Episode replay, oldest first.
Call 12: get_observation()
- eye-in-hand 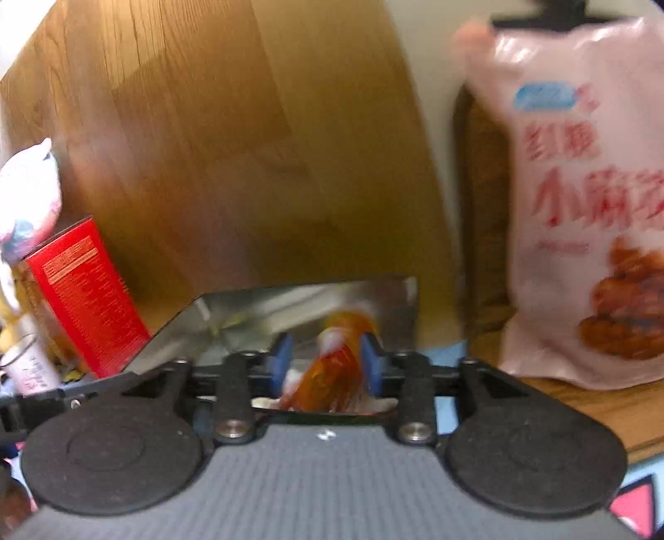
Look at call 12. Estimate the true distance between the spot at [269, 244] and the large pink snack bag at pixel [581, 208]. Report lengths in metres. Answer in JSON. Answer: {"estimate_m": 0.268}
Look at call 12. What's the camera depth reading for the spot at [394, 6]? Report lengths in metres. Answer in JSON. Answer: {"estimate_m": 0.166}
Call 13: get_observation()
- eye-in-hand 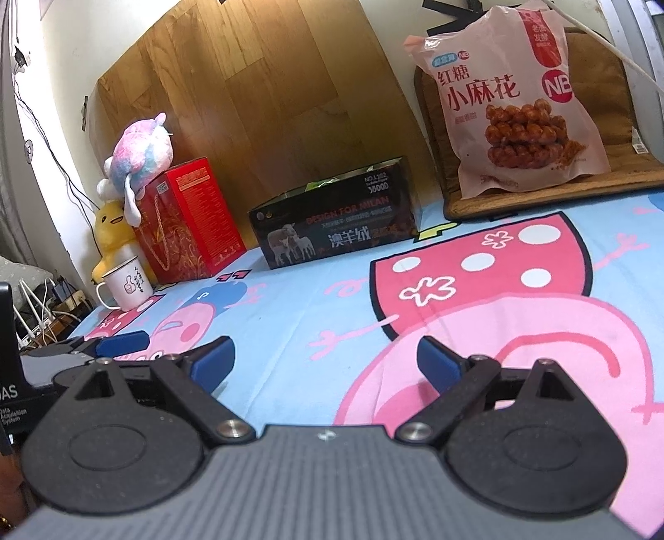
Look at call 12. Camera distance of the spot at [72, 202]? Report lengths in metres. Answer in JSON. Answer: {"estimate_m": 0.347}
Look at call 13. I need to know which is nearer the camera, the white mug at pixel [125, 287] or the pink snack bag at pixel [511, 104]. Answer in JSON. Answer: {"estimate": "pink snack bag"}
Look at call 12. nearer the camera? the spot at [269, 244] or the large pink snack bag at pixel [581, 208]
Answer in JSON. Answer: {"estimate": "large pink snack bag at pixel [581, 208]"}
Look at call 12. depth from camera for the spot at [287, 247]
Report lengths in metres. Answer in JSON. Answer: {"estimate_m": 0.299}
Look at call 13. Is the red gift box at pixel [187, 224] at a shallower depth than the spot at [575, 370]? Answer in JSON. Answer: {"estimate": false}
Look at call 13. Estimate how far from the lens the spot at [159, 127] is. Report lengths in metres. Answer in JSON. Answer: {"estimate_m": 0.516}
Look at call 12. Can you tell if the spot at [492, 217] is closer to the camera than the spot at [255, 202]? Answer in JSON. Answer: {"estimate": true}
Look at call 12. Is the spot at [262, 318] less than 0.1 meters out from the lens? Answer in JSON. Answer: {"estimate": false}
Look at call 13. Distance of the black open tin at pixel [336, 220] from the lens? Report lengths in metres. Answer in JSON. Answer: {"estimate_m": 0.365}
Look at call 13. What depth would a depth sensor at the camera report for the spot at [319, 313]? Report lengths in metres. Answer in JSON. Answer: {"estimate_m": 0.267}
